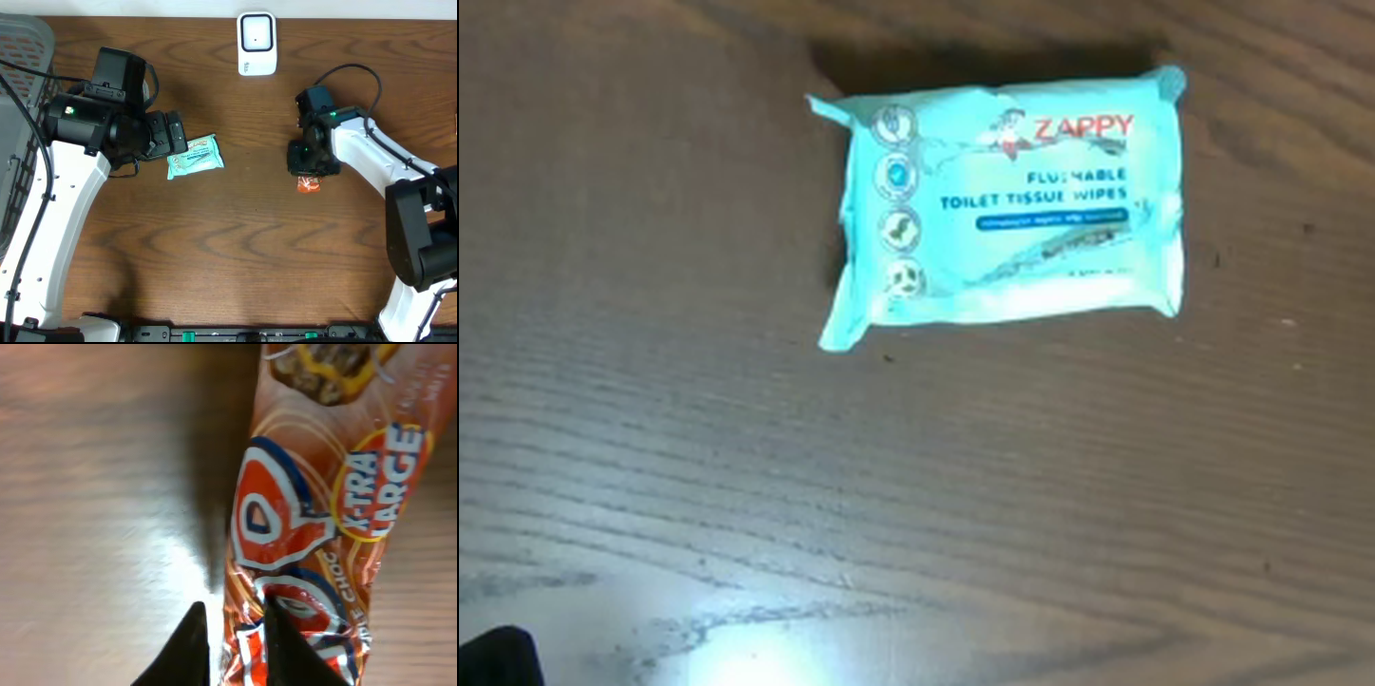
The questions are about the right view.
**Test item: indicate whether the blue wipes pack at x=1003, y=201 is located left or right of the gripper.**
right

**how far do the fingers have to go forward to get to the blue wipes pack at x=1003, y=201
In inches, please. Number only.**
7.8

